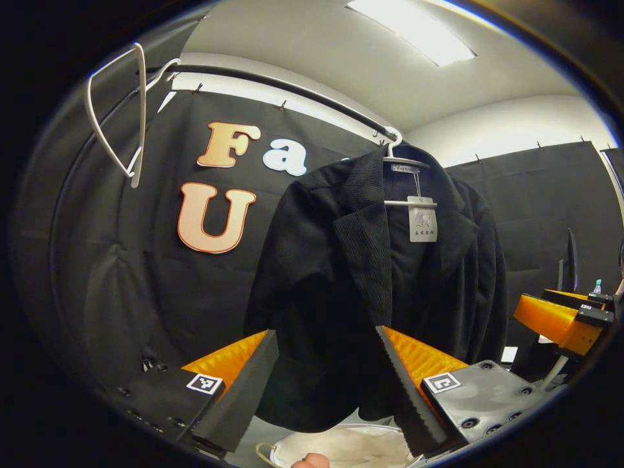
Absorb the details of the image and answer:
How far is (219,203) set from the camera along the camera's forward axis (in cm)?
74.9

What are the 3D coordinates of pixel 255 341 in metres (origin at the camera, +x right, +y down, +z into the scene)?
(-0.040, 0.084, 0.123)

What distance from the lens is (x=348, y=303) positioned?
0.854ft

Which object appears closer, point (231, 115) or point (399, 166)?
point (399, 166)

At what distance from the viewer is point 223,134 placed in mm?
789

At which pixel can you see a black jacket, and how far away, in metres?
[365,273], 0.251 metres

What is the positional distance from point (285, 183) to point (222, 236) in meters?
0.38

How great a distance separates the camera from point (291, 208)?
31.5 centimetres

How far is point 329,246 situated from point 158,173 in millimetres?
842

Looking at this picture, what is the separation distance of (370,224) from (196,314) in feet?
2.60

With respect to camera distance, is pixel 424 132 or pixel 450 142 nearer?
pixel 450 142

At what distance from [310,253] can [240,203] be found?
606mm

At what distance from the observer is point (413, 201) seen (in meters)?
0.30

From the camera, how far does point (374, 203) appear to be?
0.28m

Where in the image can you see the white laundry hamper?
(352,446)

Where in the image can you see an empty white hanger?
[118, 123]

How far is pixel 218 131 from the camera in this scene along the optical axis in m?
0.78

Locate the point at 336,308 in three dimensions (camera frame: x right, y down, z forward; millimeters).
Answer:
(32, 116, 266)

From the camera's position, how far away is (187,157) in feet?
2.30

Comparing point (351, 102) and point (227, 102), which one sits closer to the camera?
point (227, 102)

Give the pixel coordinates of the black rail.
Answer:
(274, 82)
